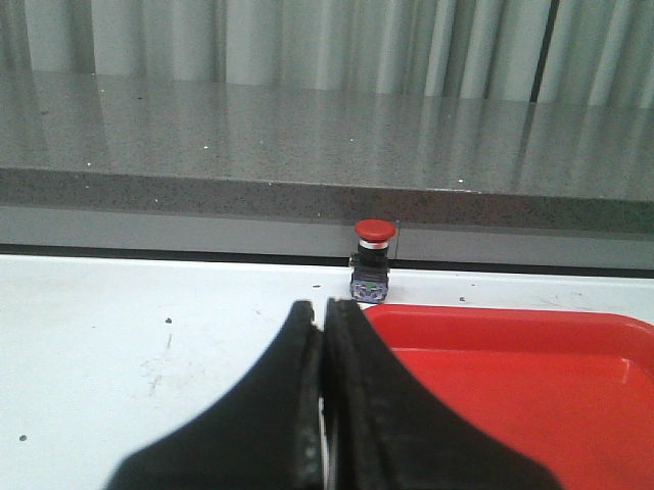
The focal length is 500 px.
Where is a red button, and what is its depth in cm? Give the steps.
Position in the image: (373, 230)
Opposite edges: (356, 231), (394, 231)
Size in the image = 394 - 356 = 38 px
True size ≈ 3.6 cm
Distance from the camera = focal length * true size / size in the image = 500 * 3.6 / 38 = 47.4 cm
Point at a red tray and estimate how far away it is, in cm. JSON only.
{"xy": [555, 383], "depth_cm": 39.2}
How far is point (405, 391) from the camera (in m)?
0.08
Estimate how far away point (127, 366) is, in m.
0.38
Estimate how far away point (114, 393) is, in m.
0.36
